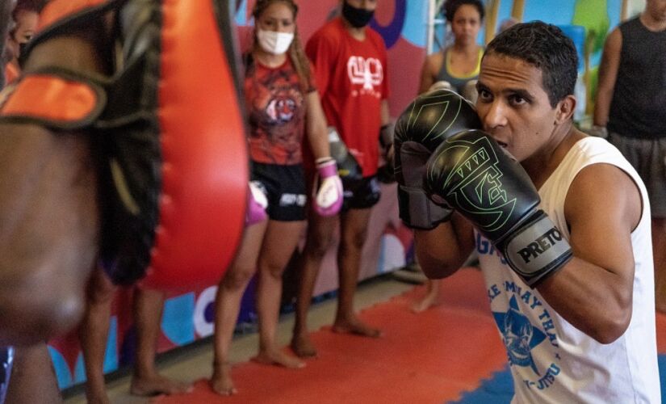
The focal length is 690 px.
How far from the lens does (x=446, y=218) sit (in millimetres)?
1532

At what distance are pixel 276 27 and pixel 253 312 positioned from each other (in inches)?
54.4

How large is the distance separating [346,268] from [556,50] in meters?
2.07

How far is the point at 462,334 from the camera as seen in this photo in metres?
3.29

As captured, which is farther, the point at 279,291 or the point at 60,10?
the point at 279,291

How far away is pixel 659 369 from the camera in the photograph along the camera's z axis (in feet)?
9.33

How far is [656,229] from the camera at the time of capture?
138 inches

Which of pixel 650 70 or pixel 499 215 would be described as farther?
pixel 650 70

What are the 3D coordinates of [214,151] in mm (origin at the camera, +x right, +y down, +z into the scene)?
(-113, -48, 653)

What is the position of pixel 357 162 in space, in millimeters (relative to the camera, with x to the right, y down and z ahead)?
(108, -175, 3059)

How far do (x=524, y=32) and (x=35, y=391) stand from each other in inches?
47.8

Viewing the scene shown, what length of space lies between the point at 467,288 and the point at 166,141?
358 cm

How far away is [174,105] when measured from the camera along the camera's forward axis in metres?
0.65

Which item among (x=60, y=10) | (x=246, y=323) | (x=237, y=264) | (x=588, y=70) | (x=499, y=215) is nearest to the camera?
(x=60, y=10)

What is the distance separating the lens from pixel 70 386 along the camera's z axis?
103 inches

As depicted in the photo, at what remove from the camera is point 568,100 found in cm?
140

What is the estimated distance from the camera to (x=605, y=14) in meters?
5.19

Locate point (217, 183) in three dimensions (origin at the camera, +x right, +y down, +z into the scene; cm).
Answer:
(-11, -2, 66)

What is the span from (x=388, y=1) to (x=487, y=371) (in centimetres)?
211

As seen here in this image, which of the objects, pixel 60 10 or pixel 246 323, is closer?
pixel 60 10

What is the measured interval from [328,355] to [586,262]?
1965mm

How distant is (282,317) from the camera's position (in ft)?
11.6

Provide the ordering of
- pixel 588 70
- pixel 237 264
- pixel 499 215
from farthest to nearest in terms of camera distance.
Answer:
pixel 588 70 > pixel 237 264 > pixel 499 215
